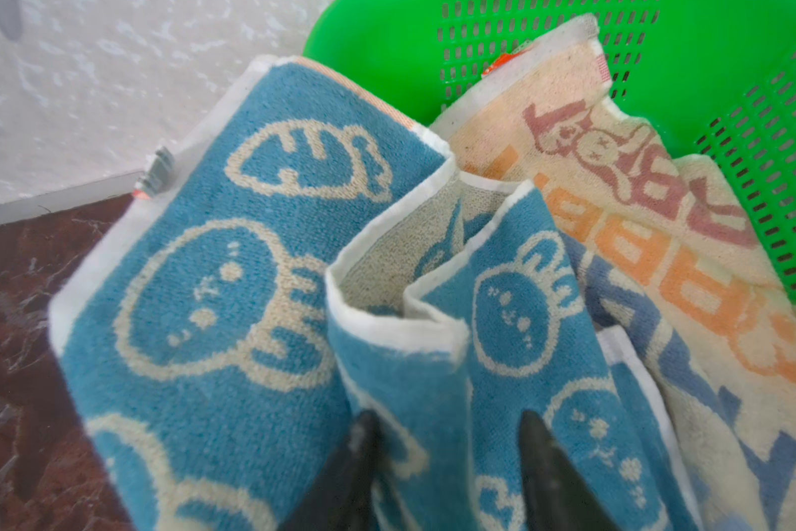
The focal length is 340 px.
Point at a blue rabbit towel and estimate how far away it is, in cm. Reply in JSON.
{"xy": [226, 350], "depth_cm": 9.8}
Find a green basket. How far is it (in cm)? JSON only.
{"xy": [768, 78], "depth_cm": 18.6}
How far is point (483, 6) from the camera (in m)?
0.195
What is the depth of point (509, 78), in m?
0.219
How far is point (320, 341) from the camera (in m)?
0.105
